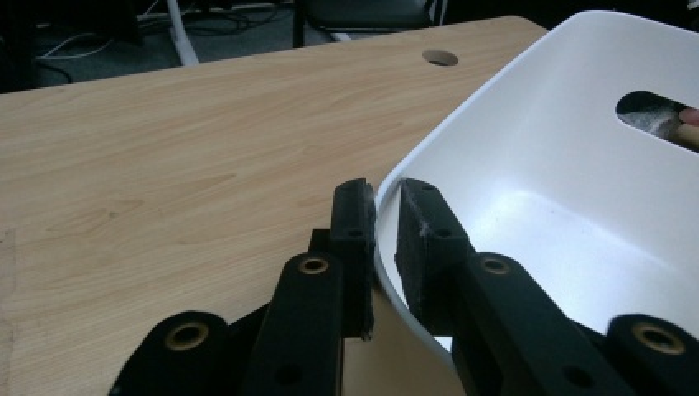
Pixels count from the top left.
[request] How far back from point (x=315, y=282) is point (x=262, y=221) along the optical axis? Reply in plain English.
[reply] The distance from the camera to point (x=262, y=221) exceeds that to point (x=315, y=282) by 8.0 inches.
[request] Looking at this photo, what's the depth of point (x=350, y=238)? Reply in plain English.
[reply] The distance from the camera to point (x=350, y=238) is 3.1 inches.
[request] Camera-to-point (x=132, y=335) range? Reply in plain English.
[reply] The depth of point (x=132, y=335) is 8.1 inches.
